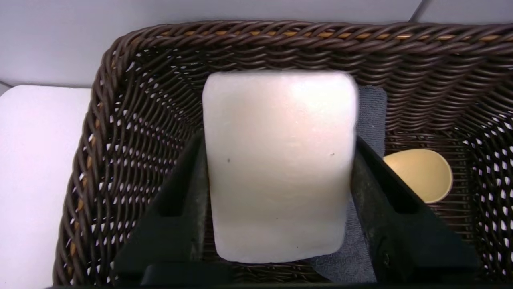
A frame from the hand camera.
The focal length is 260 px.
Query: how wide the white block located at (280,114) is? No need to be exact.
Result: 6 cm
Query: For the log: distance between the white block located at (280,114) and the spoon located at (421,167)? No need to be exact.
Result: 17 cm
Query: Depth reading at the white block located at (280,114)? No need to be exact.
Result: 10 cm
